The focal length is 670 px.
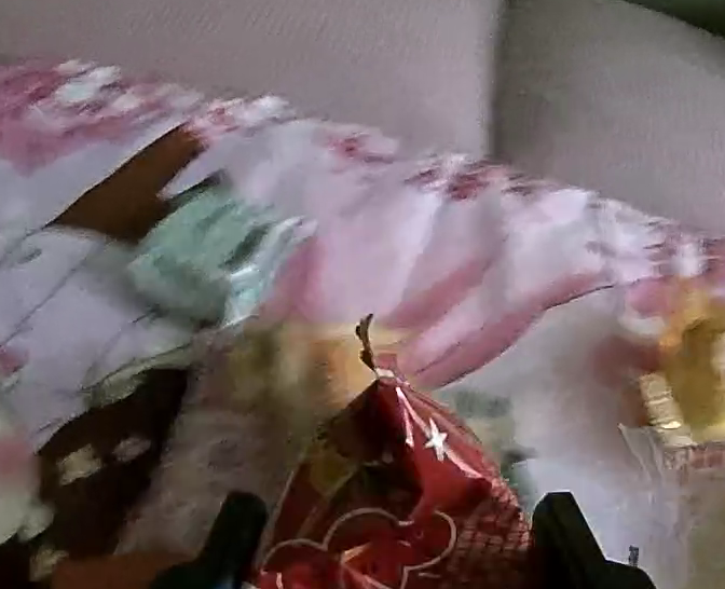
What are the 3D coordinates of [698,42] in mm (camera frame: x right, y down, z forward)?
(432, -337, 742)

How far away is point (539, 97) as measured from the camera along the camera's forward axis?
0.551 metres

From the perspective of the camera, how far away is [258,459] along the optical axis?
0.676 feet

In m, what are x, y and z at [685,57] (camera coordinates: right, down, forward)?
(0.368, -0.280, 0.666)

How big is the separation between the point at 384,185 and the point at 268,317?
12.1 centimetres

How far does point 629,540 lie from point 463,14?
617mm

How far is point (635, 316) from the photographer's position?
0.329 metres

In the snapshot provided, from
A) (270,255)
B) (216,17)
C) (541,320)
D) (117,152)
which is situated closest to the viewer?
(270,255)

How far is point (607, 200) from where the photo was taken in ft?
1.377

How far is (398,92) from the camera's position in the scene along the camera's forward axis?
508 mm

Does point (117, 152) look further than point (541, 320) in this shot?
Yes

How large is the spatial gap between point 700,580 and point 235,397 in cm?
15.6

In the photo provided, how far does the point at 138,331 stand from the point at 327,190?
0.136 metres

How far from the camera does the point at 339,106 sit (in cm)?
47.3

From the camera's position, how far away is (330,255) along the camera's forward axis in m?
0.320

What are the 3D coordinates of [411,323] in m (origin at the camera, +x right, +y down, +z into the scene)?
(0.022, 0.013, 0.302)

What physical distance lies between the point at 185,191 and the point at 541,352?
19.6cm

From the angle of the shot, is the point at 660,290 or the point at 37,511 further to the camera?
the point at 660,290

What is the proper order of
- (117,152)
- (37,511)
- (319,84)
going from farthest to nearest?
(319,84), (117,152), (37,511)

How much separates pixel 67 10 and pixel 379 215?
1.324ft

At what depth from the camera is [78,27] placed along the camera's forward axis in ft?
1.661

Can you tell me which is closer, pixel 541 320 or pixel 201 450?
pixel 201 450

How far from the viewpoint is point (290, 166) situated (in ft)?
1.199
